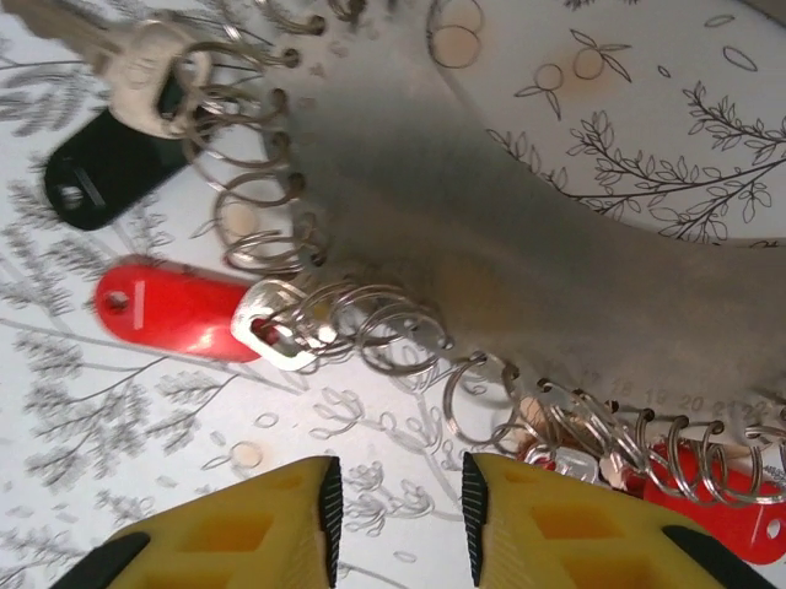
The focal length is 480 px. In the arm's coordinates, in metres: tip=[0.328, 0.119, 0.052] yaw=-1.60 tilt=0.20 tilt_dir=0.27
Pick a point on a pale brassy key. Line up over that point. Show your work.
Pale brassy key: at (132, 54)
Going straight down, the gripper lands at: (409, 387)
Offset right in the image ≈ -0.064 m
Offset up in the image ≈ 0.085 m
Image right, in the arm's axes = (cos(yaw), sin(yaw)) = (cos(-1.60), sin(-1.60)) = (-0.029, -1.000)
Image up, in the arm's axes = (-sin(yaw), cos(yaw)) = (1.000, -0.029)
Move = offset right * image right + offset up * image up = -0.064 * (-0.029, -1.000) + 0.085 * (1.000, -0.029) = (0.087, 0.062) m
Goal = tip + move = (0.328, 0.119) + (0.087, 0.062) = (0.415, 0.181) m
Length of the move = sqrt(0.087^2 + 0.062^2) = 0.107 m
Lined up already (within 0.02 m)? 0.107 >= 0.02, so no
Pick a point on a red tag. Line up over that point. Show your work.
Red tag: at (156, 307)
Going straight down, the gripper lands at: (409, 387)
Offset right in the image ≈ -0.066 m
Offset up in the image ≈ 0.024 m
Image right, in the arm's axes = (cos(yaw), sin(yaw)) = (cos(-1.60), sin(-1.60)) = (-0.029, -1.000)
Image up, in the arm's axes = (-sin(yaw), cos(yaw)) = (1.000, -0.029)
Move = offset right * image right + offset up * image up = -0.066 * (-0.029, -1.000) + 0.024 * (1.000, -0.029) = (0.026, 0.065) m
Goal = tip + move = (0.328, 0.119) + (0.026, 0.065) = (0.354, 0.184) m
Length of the move = sqrt(0.026^2 + 0.065^2) = 0.070 m
Lined up already (within 0.02 m)? 0.070 >= 0.02, so no
